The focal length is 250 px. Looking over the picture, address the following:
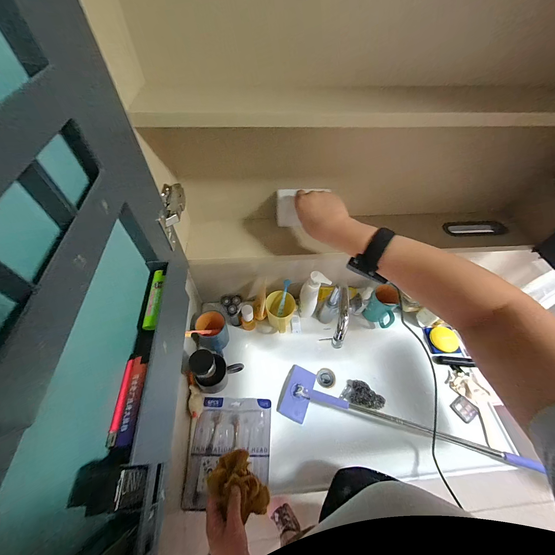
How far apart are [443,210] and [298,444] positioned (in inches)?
29.40

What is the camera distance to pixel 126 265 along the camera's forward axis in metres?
0.27

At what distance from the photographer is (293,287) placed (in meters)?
0.77

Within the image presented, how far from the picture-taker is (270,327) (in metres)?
0.78

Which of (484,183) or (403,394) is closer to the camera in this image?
(484,183)

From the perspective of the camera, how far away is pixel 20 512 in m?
0.14

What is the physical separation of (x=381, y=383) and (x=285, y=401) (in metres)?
0.31

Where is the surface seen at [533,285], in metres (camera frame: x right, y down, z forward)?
(0.628, 0.019, 0.605)

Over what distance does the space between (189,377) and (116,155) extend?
0.53 metres

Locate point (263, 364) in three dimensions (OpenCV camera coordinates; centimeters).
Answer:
(-4.3, 27.7, 78.8)

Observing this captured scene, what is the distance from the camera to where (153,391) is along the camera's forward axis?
24.2cm

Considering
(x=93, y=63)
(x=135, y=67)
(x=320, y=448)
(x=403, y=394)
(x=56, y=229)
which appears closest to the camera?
(x=56, y=229)

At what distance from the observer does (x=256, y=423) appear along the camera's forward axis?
0.62m

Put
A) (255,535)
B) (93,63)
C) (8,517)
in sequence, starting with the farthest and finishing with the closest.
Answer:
(255,535) → (93,63) → (8,517)

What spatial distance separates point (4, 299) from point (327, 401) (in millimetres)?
763

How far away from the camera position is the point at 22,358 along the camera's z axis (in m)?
0.14

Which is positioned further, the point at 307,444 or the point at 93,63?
the point at 307,444

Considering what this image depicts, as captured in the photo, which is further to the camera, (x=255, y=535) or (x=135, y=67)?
(x=255, y=535)

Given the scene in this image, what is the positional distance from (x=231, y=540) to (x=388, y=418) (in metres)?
0.49

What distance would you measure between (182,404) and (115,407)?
0.41 meters

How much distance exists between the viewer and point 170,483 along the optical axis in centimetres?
51.6

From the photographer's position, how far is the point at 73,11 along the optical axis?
0.19 metres

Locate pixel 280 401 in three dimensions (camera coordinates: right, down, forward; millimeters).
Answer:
(8, 385, 766)
